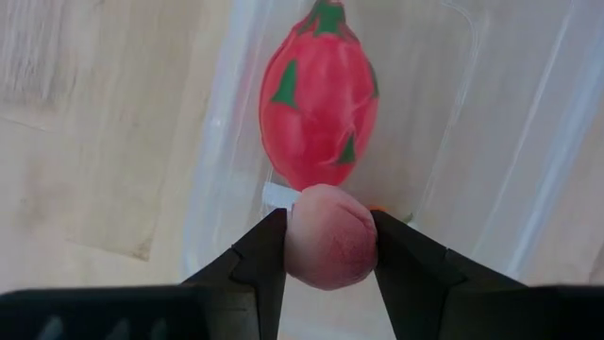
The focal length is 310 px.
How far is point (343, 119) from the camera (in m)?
0.107
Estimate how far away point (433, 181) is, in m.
0.155
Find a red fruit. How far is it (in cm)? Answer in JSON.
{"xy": [319, 93], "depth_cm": 10.4}
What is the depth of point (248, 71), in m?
0.150
